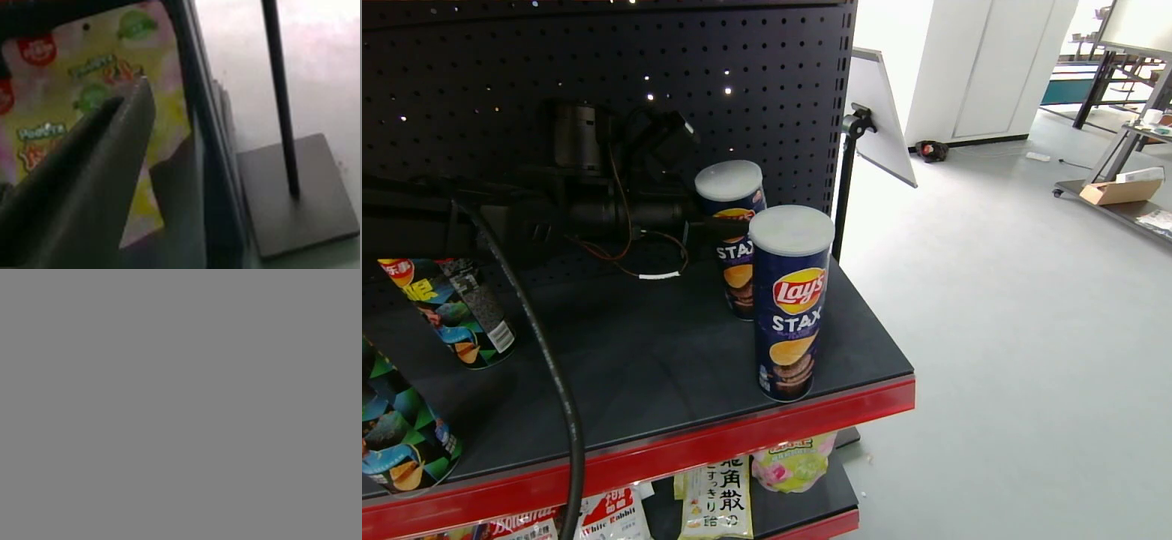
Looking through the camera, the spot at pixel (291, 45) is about 1.66 metres away.
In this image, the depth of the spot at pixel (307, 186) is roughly 1.27 metres.
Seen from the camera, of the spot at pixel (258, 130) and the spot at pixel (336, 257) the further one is the spot at pixel (258, 130).
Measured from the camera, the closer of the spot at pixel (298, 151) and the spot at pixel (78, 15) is the spot at pixel (78, 15).
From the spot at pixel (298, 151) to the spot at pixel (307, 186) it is 0.11 metres.
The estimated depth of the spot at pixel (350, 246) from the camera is 1.26 metres.
